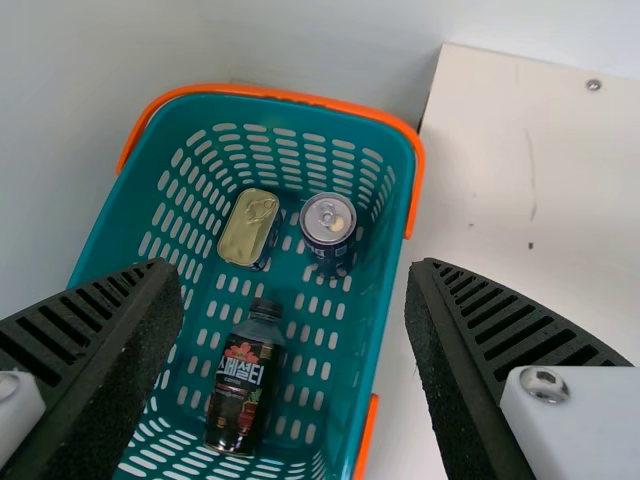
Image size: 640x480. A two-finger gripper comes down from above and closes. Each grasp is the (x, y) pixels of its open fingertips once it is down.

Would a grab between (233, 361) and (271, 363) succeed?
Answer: No

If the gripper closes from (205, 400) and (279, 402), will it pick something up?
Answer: Yes

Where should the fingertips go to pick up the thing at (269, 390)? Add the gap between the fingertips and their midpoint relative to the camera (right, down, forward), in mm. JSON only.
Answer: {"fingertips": [[215, 361], [285, 381]], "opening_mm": 85, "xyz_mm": [-80, 157, 445]}

